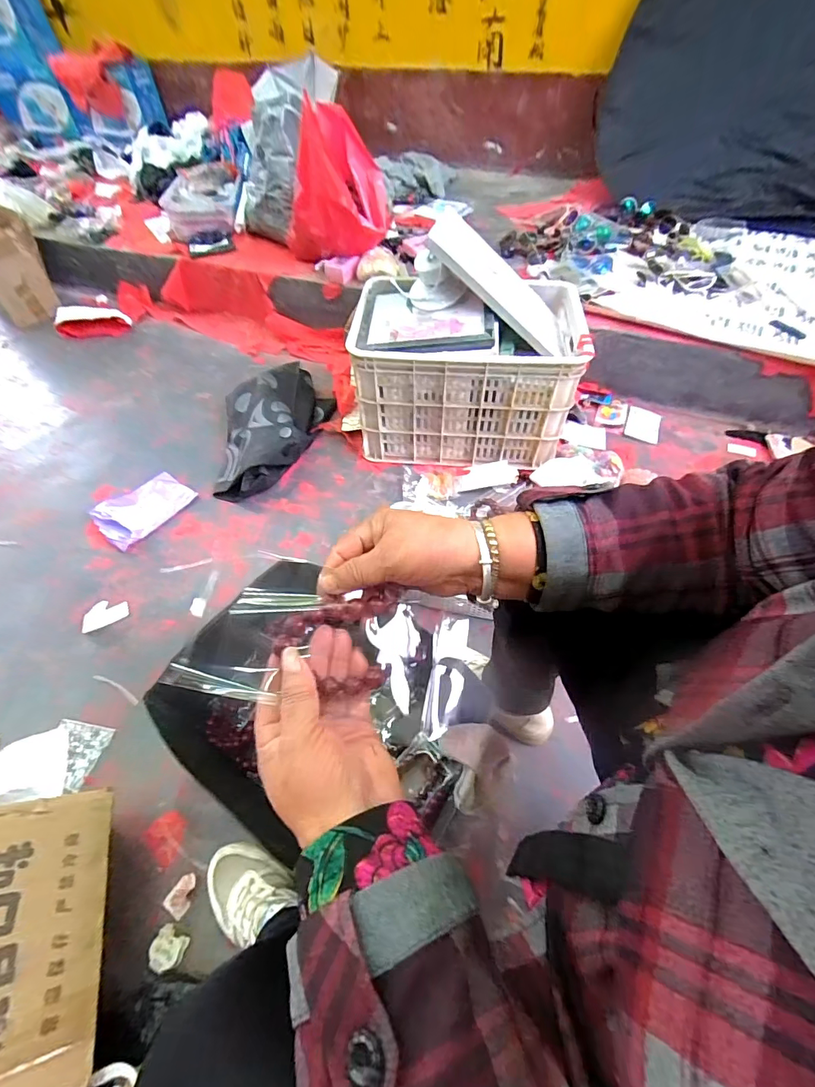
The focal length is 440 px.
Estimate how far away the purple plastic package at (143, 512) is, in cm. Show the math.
Edge pixels: (104, 537), (184, 484)
Physical size ≈ 22.5 cm
Size in the image = sqrt((184 - 104)^2 + (537 - 484)^2) = 96 px
Depth = focal length * physical size / size in the image = 440 * 22.5 / 96 = 103.1 cm
